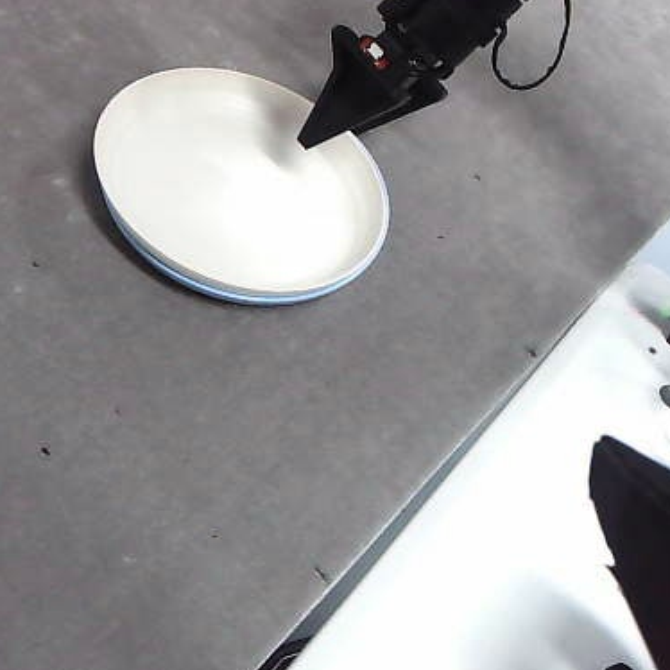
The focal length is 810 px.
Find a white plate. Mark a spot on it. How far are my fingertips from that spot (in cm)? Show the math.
Where the fingertips would meet: pixel (299, 462), depth ≈ 12.3 cm
White plate: pixel (210, 181), depth ≈ 56.3 cm
Ahead = object depth − fingertip depth = 56.3 − 12.3 = 44.0 cm
Right of the fingertips ≈ -5.8 cm
Down from the fingertips ≈ -8.9 cm
Distance = √(ahead² + right² + down²) = √(44.0² + (-5.8)² + (-8.9)²) = 45.3 cm
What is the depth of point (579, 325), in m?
0.58
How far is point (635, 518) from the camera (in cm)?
10.6
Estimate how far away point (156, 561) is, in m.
0.41
